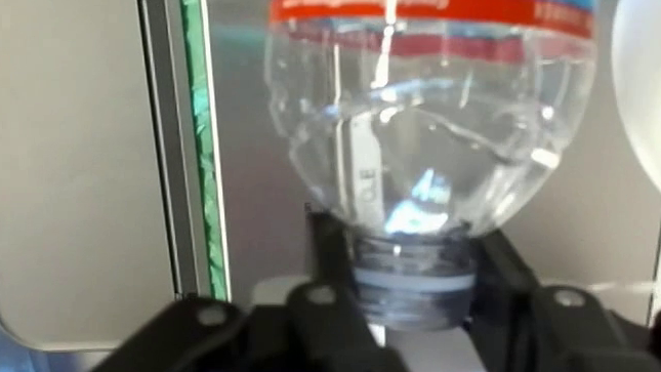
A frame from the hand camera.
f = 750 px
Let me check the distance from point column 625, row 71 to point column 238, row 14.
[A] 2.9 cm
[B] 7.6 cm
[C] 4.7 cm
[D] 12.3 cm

D

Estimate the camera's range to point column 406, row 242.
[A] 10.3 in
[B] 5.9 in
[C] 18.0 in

B

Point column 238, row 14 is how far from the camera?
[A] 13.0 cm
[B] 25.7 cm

B

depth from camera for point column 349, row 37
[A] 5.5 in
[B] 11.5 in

A

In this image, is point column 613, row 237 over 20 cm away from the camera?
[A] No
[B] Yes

B

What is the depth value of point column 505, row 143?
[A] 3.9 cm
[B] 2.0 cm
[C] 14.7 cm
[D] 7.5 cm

C

